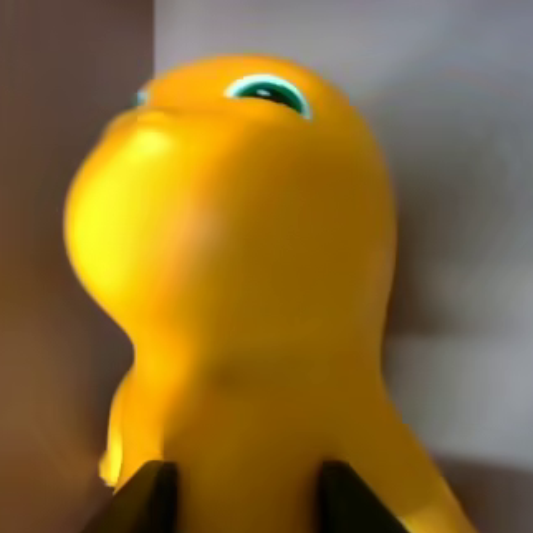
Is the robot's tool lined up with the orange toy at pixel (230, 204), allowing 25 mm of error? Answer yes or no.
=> no
